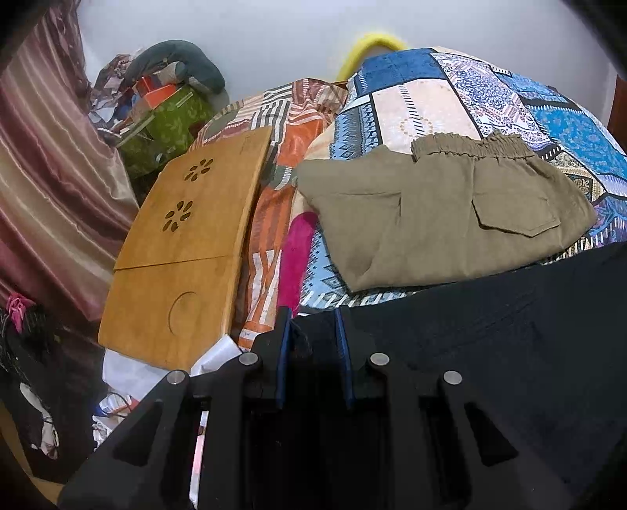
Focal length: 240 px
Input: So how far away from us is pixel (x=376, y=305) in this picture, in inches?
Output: 5.3 in
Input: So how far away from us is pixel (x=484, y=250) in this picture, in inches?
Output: 6.8 in
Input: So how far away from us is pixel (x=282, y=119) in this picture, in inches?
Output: 23.9 in
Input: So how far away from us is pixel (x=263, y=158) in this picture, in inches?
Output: 17.2 in
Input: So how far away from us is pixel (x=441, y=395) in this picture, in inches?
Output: 2.2 in
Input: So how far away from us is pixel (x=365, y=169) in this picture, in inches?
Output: 9.5 in
